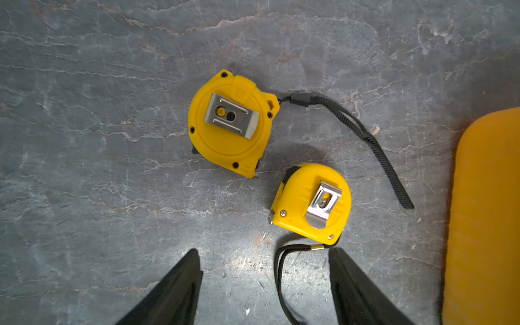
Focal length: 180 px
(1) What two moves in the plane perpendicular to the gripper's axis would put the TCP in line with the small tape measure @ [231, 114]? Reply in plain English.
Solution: Move 2.1 cm to the left and 5.7 cm up.
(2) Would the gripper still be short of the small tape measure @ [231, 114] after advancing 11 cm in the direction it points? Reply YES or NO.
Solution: NO
